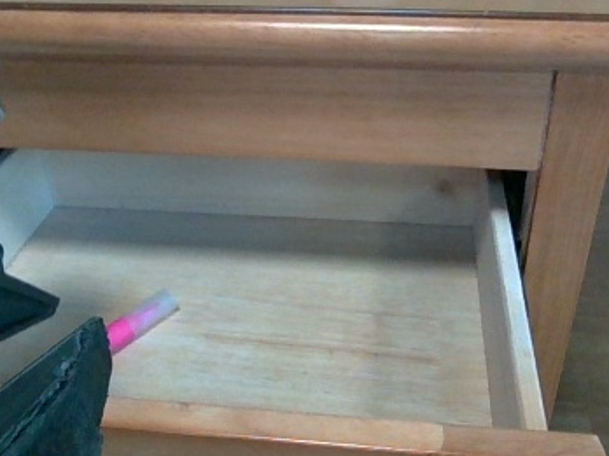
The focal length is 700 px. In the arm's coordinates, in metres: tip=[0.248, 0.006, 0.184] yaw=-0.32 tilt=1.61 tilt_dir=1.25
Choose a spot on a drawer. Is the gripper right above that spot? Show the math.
Drawer: at (508, 310)
Going straight down, the gripper lands: below the image
Error right in the image ≈ 0.078 m
Error up in the image ≈ 0.203 m
Image right, in the arm's axes = (cos(yaw), sin(yaw)) = (cos(-0.32), sin(-0.32)) = (0.949, -0.315)
Image up, in the arm's axes = (-sin(yaw), cos(yaw)) = (0.315, 0.949)
Move = error right × image right + error up × image up = 0.078 × (0.949, -0.315) + 0.203 × (0.315, 0.949) = (0.138, 0.168) m
New position = tip + move = (0.248, 0.006) + (0.138, 0.168) = (0.386, 0.174) m
Distance to move = √(0.138² + 0.168²) = 0.217 m
Lined up (within 0.02 m)? 0.217 ≥ 0.02, so no
